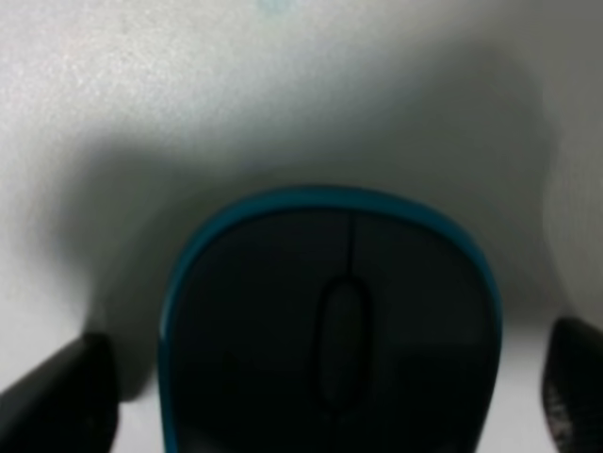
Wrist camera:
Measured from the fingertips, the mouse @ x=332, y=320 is 4 centimeters away.
